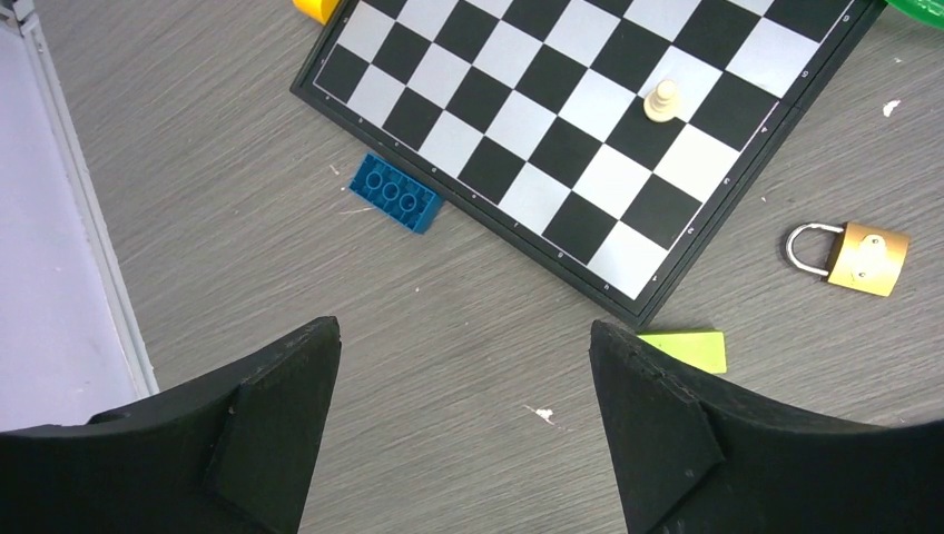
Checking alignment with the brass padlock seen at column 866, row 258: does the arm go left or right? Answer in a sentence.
Relative to the gripper, the brass padlock seen at column 866, row 258 is on the right.
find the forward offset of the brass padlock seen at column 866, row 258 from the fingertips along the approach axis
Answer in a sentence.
Counting only the direction the gripper points, the brass padlock seen at column 866, row 258 is ahead of the jaw tips by 96 mm.
